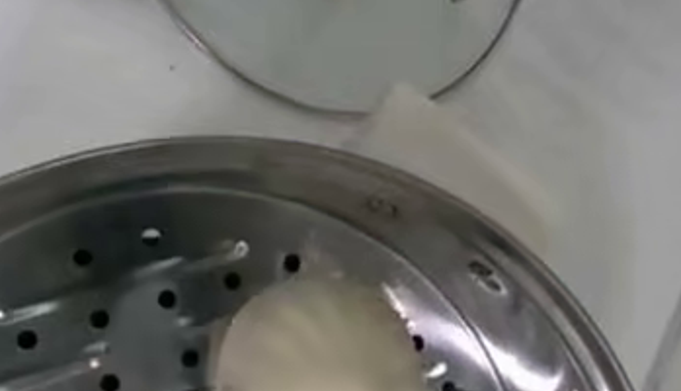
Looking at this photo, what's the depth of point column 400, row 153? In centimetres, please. 42.1 centimetres
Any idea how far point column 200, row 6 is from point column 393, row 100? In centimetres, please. 13.3 centimetres
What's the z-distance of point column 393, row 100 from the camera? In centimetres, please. 42.3 centimetres
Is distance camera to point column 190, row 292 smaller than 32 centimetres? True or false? true
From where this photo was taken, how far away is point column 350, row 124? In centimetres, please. 41.6 centimetres
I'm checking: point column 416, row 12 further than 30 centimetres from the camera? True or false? true
